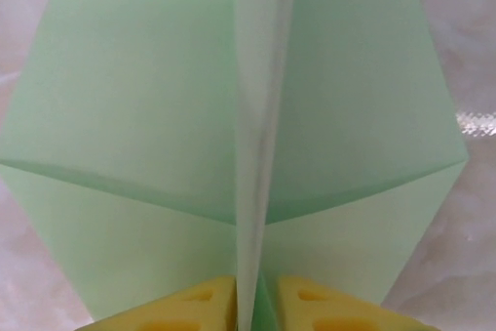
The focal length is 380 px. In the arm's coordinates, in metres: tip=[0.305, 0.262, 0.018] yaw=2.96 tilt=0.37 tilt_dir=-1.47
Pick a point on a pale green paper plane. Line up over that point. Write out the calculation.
Pale green paper plane: pixel (148, 105)
Going straight down, the gripper lands at: (257, 293)
Offset right in the image ≈ -0.028 m
Offset up in the image ≈ 0.046 m
Image right, in the arm's axes = (cos(yaw), sin(yaw)) = (cos(2.96), sin(2.96)) = (-0.984, 0.181)
Image up, in the arm's axes = (-sin(yaw), cos(yaw)) = (-0.181, -0.984)
Move = offset right × image right + offset up × image up = -0.028 × (-0.984, 0.181) + 0.046 × (-0.181, -0.984) = (0.019, -0.050) m
New position = tip + move = (0.305, 0.262) + (0.019, -0.050) = (0.324, 0.212) m
Length of the move = √(0.019² + (-0.050)²) = 0.053 m
Lined up before the move (within 0.02 m)? 0.053 ≥ 0.02, so no
